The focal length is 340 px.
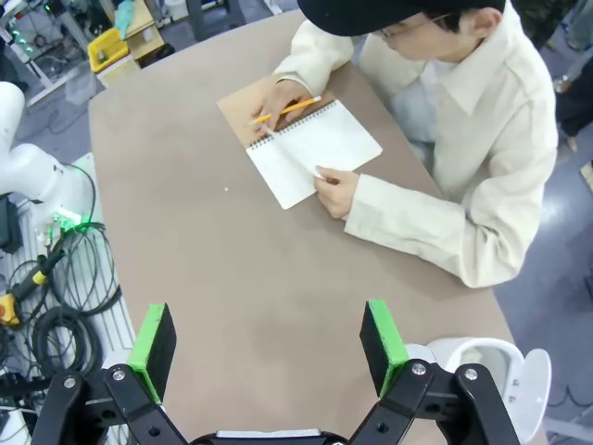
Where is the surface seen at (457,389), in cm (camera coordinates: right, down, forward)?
(4.7, 4.7, 8.5)

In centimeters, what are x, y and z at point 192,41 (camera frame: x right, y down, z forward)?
(-70.2, -127.1, 193.9)

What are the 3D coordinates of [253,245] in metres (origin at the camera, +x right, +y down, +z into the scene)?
(-0.072, 0.024, 0.558)

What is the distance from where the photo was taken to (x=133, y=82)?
68.2 centimetres

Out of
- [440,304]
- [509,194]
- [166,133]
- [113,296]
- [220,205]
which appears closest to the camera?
[509,194]

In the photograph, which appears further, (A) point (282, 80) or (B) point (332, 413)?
(A) point (282, 80)

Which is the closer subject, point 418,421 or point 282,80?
point 418,421

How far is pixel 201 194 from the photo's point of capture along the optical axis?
0.589 metres

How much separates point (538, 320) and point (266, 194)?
1.524 m

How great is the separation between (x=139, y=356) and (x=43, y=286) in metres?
0.821

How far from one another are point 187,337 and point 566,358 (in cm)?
178.4

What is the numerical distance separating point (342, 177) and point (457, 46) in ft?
0.876

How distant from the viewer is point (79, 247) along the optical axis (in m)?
0.722

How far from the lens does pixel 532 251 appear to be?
1.417m

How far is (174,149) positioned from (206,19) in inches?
75.91

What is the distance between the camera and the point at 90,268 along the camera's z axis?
707mm

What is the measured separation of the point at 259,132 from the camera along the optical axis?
61.9 cm

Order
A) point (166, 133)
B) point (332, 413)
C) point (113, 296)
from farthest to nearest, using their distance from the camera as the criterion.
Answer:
point (113, 296), point (166, 133), point (332, 413)

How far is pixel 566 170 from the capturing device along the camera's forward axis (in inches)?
60.20

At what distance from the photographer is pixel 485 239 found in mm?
473

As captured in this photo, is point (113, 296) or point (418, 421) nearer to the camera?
point (418, 421)

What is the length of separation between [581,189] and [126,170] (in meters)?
2.232

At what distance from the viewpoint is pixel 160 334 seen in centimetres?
11.6
